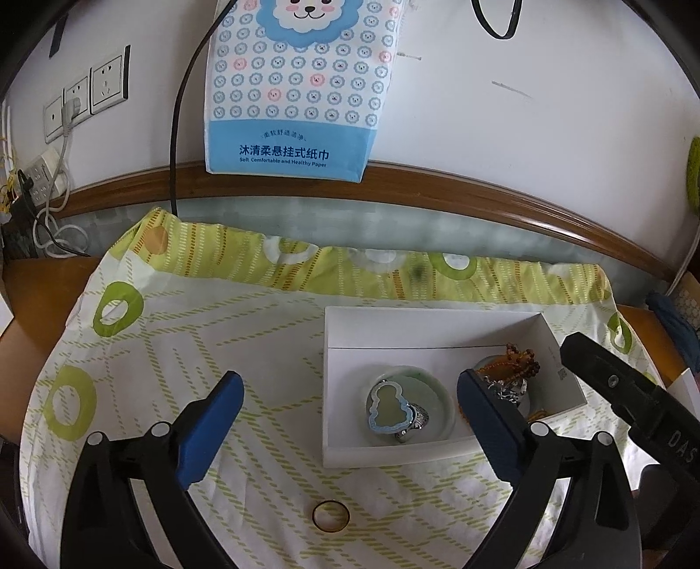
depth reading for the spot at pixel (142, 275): 22.0 cm.
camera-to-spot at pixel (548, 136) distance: 22.5 cm.
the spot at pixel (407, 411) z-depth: 15.3 cm.
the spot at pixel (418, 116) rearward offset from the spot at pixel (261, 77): 8.7 cm.
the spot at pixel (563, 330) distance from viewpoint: 24.2 cm.
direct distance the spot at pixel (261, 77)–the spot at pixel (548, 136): 33.1 cm.
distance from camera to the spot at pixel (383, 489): 12.9 cm.
